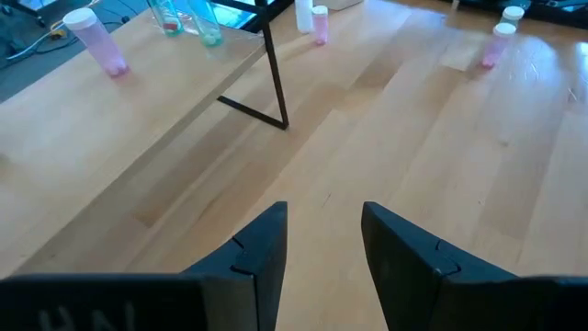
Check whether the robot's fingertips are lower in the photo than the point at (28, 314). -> No.
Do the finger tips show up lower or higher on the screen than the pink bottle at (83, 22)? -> The finger tips are lower in the picture.
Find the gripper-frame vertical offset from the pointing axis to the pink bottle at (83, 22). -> That's 9.0 cm up, gripper frame.
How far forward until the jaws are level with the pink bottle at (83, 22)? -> 20.5 cm along the approach axis.
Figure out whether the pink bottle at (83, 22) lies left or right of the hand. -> Pretty sure it's left.
